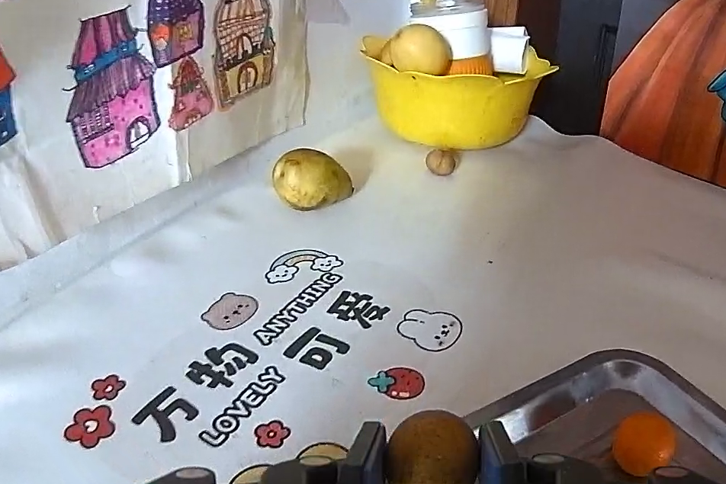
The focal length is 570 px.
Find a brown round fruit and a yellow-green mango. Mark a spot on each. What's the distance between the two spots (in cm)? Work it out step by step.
Brown round fruit: pixel (432, 459), depth ≈ 13.4 cm
Yellow-green mango: pixel (309, 180), depth ≈ 44.9 cm
Difference in the image plane ≈ 16.9 cm
Depth difference = 44.9 - 13.4 = 31.5 cm
Total distance = √(difference in the image plane² + depth difference²) = √(16.9² + 31.5²) = 35.7 cm
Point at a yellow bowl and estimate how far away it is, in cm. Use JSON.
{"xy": [453, 104], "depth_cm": 53.5}
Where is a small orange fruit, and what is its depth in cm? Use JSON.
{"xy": [644, 443], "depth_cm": 26.4}
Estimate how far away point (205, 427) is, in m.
0.283
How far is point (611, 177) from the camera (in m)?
0.588
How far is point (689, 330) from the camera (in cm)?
38.1
